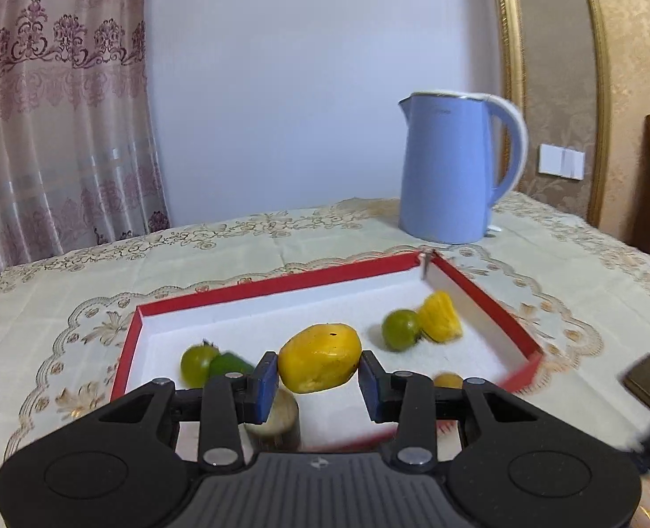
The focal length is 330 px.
Q: Tell me how far it is between the red tray seen at (489, 307) and the yellow mango seen at (320, 358). Answer in meters.
A: 0.217 m
Q: How far does pixel (561, 357) sit from pixel (276, 215), in meters?
A: 0.532 m
Q: Calculate the distance from pixel (536, 71) to pixel (350, 466). Answer in meters.
A: 1.097 m
Q: Range to the yellow mango seen at (320, 358), in meters?
A: 0.127 m
